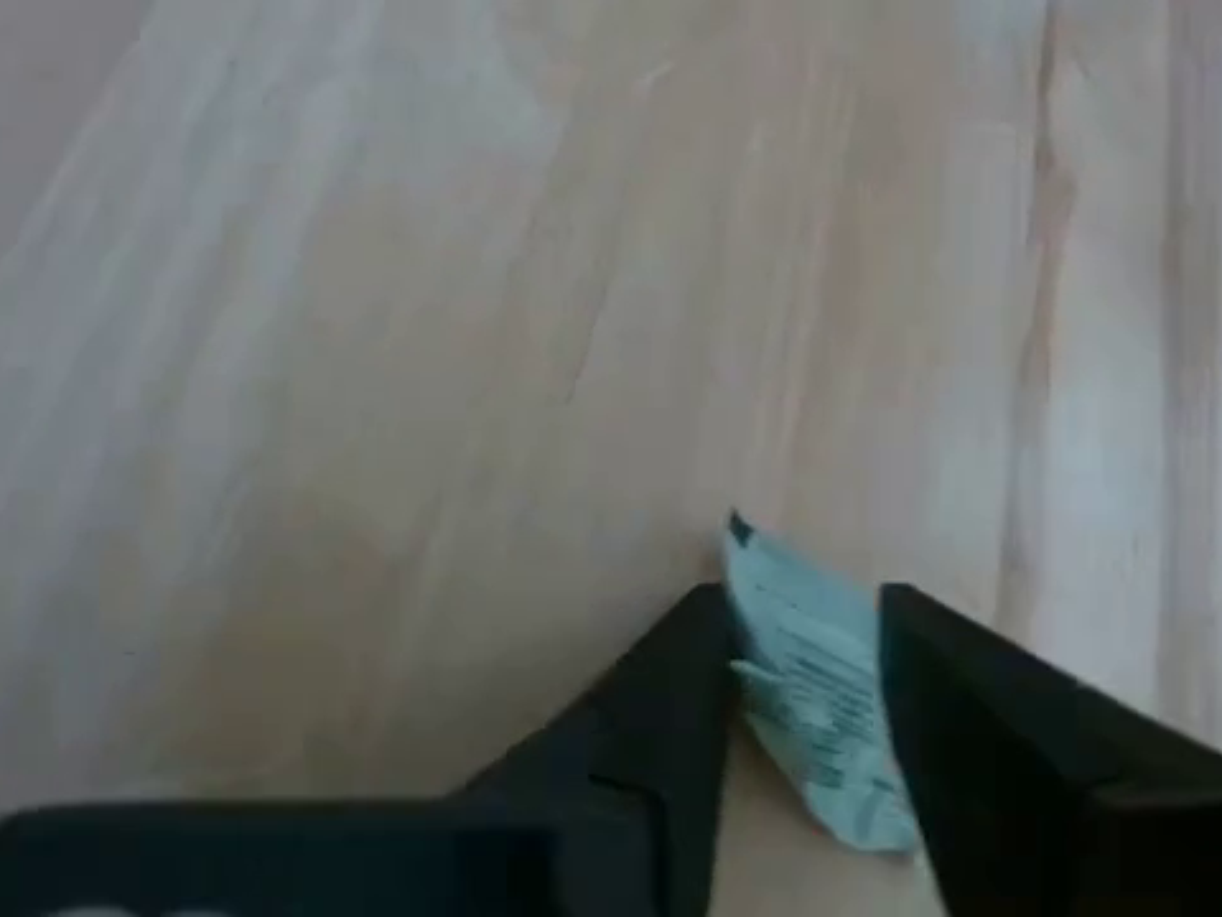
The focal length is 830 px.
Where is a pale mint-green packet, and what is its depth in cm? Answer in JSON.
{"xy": [808, 620], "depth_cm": 11.1}
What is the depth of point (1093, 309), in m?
0.176
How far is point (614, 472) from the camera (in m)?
0.110
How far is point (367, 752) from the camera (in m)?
0.089
